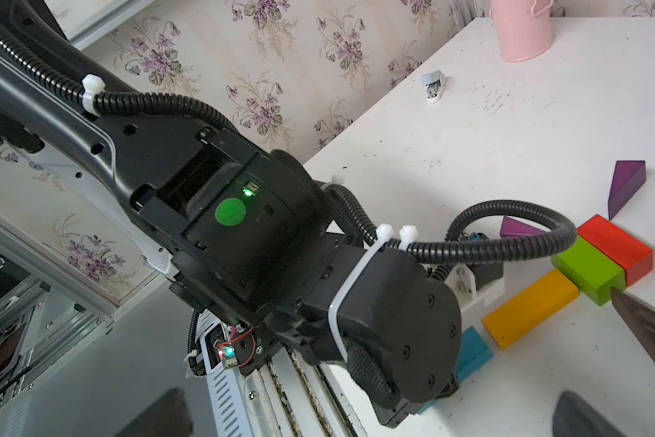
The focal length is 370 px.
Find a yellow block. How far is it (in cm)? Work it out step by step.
Position in the image: (550, 293)
Edges: (491, 335), (569, 280)
Span in the image = √((569 - 491)² + (335 - 280)²) = 95 px
Actual span ≈ 9.1 cm
Distance from the camera = focal length × actual span / span in the image = 370 × 9.1 / 95 = 35.4 cm
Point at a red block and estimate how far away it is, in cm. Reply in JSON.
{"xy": [601, 234], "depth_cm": 35.7}
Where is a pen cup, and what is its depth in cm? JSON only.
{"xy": [521, 9], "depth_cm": 62.7}
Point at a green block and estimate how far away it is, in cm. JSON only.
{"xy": [594, 273], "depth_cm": 33.7}
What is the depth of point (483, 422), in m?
0.324
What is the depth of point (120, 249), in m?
0.728
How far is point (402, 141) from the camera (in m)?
0.677
